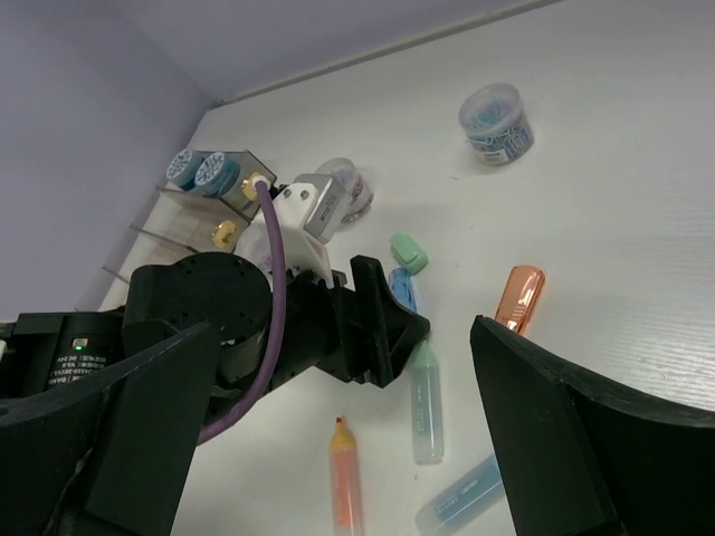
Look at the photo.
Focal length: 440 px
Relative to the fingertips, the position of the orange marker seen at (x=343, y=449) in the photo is lower.
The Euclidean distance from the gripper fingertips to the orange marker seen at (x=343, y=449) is 0.265m.
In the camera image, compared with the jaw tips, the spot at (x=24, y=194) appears higher.
